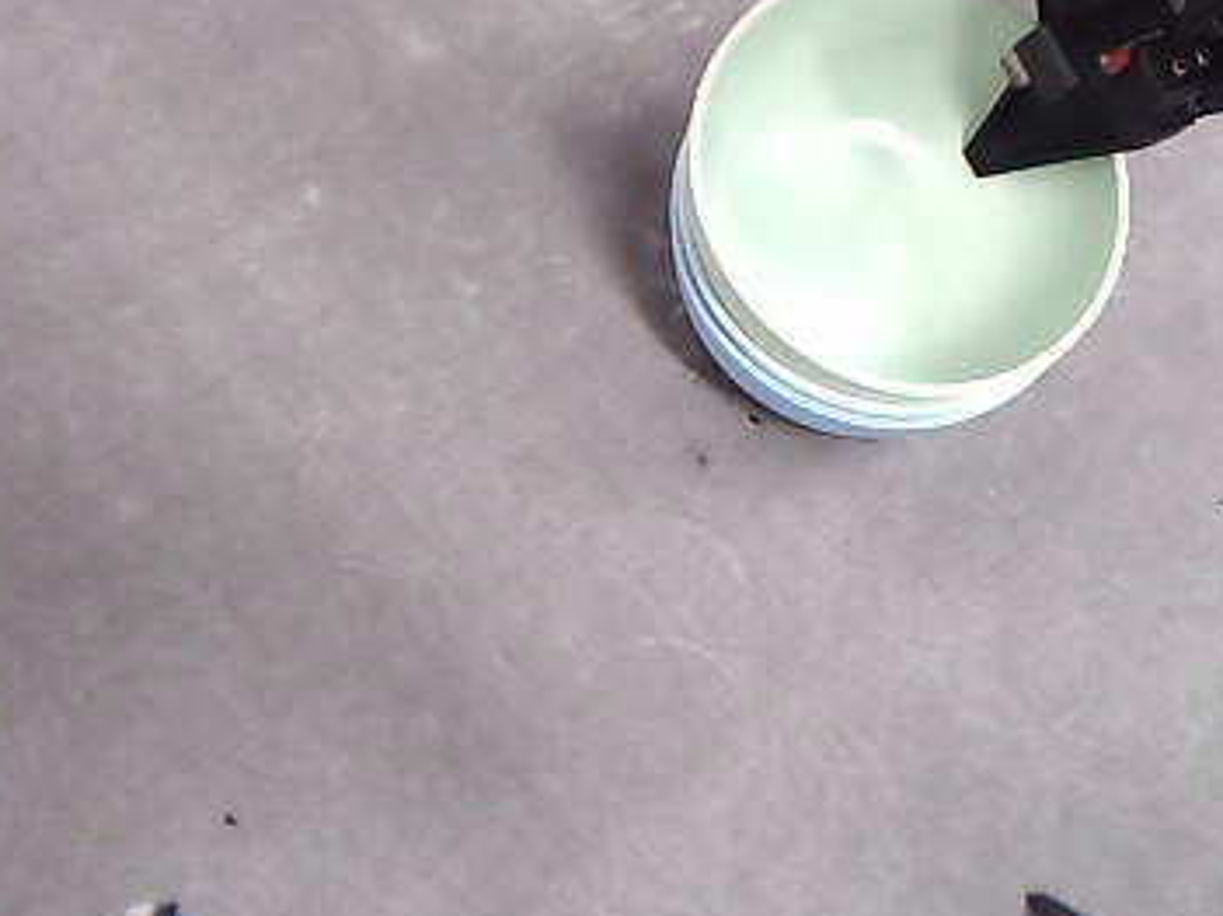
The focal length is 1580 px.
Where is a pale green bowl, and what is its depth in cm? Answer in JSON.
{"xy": [900, 276], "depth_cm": 53.4}
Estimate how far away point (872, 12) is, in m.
0.51
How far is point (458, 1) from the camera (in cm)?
58.4
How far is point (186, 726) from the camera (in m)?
0.48
